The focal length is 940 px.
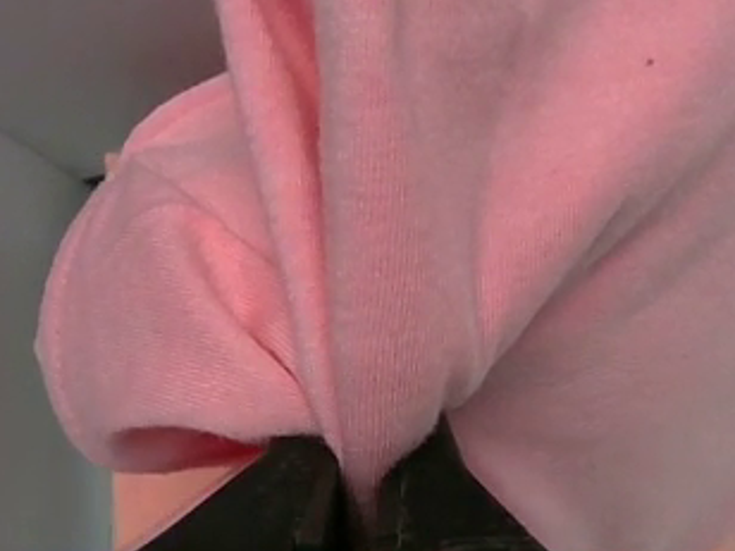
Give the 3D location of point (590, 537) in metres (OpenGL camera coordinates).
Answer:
(0.041, -0.048, -0.167)

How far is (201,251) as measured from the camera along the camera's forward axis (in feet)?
0.395

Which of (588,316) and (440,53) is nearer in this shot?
(440,53)

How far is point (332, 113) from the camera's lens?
0.110 m

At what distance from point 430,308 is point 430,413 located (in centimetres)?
1.2

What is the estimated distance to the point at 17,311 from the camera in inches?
17.86

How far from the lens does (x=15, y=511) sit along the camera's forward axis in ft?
1.403

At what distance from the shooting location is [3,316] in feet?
1.451

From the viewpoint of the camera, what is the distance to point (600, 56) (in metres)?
0.128

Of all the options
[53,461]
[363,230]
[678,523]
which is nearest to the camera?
[363,230]

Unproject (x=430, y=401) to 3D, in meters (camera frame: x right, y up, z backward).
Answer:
(0.007, -0.015, -0.107)

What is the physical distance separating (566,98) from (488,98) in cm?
1.3

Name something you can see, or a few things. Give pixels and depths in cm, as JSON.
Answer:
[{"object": "pink cloth", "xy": [621, 129], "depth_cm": 12.9}]

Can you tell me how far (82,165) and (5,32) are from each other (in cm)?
13.2

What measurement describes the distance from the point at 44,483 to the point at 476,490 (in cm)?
39.9

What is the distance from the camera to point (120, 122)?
0.453 meters

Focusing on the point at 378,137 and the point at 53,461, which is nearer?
the point at 378,137

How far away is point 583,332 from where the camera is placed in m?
0.143
